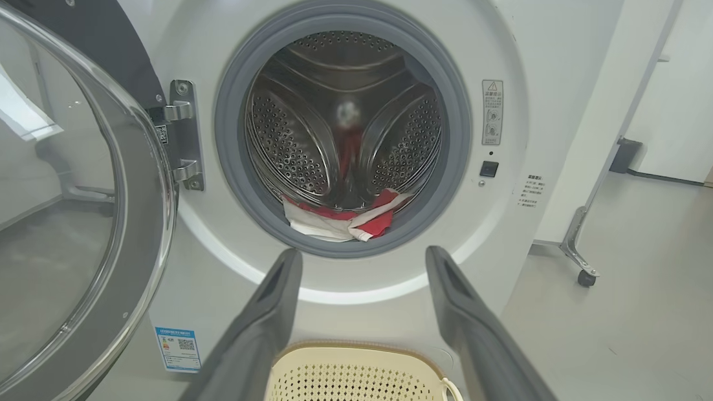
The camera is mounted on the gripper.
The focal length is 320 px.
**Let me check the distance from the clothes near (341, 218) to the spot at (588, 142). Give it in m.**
approx. 0.946 m

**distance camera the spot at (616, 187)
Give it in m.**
approx. 2.393 m

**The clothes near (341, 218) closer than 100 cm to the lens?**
yes

